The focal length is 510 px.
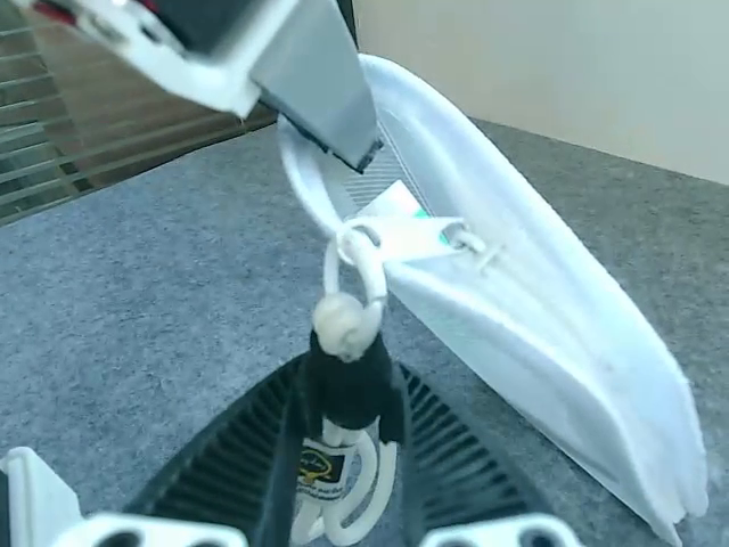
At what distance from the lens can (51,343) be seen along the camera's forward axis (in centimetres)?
36.7

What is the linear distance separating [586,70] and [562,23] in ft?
0.154

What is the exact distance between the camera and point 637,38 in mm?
422

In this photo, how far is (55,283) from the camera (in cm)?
42.9

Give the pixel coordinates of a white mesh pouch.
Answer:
[535, 309]

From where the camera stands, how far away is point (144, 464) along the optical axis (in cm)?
27.6

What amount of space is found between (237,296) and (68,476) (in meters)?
0.155

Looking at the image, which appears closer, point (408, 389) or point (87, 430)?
point (408, 389)

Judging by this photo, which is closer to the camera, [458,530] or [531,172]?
[458,530]

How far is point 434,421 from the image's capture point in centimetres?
10.3

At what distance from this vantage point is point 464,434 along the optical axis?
0.318 ft

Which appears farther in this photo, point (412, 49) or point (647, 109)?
point (412, 49)

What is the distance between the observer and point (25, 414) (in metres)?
0.316

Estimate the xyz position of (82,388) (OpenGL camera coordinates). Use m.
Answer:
(-0.187, -0.072, -0.328)

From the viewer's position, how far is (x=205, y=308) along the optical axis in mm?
377

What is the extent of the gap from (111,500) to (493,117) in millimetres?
507

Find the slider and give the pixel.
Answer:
(424, 236)

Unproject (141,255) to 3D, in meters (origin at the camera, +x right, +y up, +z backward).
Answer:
(-0.204, 0.016, -0.447)

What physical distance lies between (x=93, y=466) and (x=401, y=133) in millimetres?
252
